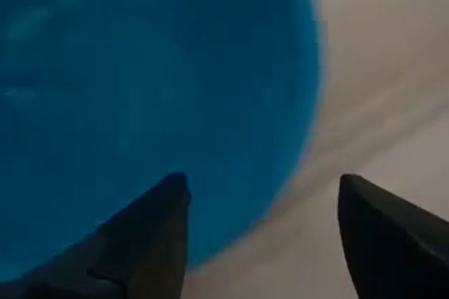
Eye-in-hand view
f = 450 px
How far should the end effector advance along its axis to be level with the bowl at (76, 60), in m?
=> 0.095
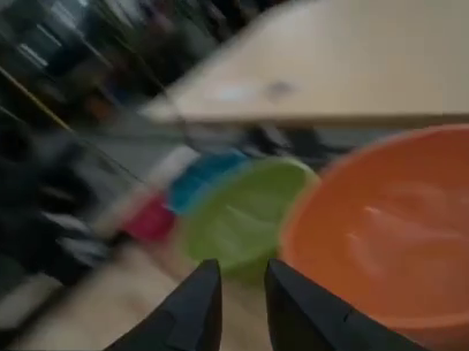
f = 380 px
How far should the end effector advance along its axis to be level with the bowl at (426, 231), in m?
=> 0.220
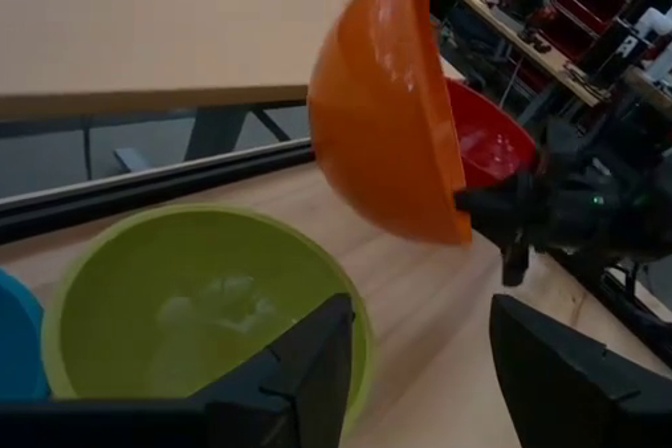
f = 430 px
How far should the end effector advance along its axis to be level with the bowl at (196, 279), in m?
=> 0.190
